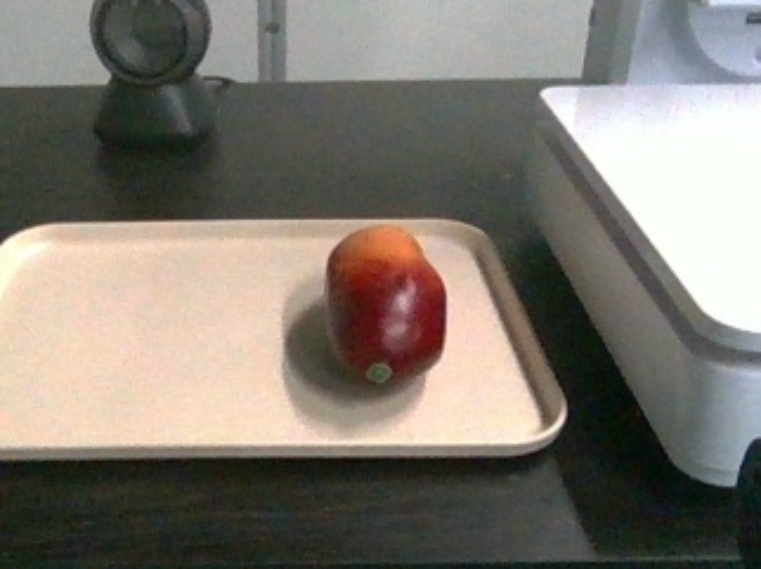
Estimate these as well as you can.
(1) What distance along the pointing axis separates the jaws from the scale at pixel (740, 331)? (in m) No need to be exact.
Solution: ~0.22 m
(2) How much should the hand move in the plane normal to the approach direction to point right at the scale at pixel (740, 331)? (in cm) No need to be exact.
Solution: Right: 17 cm and down: 12 cm
